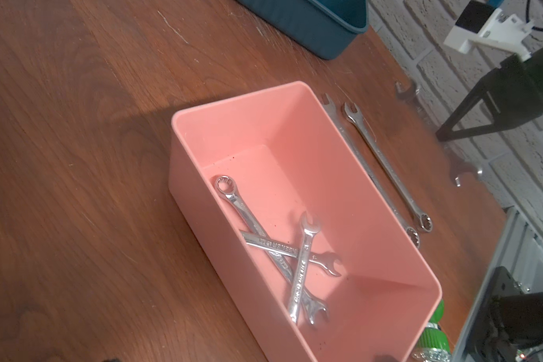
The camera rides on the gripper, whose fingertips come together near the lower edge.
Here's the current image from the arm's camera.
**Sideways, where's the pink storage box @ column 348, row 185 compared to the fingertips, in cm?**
10 centimetres right, more or less.

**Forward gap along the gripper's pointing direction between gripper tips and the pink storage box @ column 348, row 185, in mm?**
I'd say 192 millimetres.

